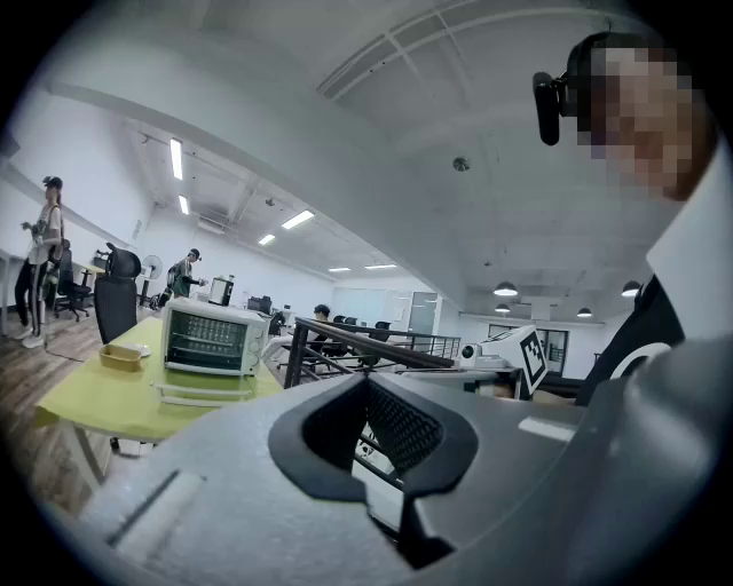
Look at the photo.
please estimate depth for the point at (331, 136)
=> around 156.2 centimeters
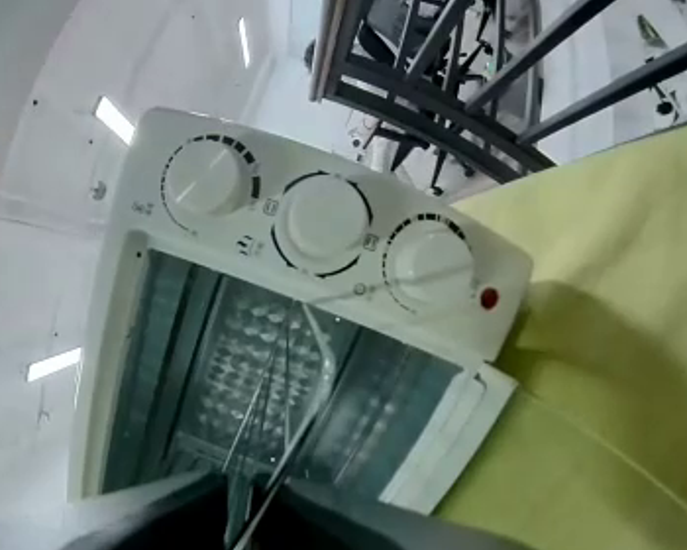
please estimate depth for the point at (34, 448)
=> around 183.5 centimeters
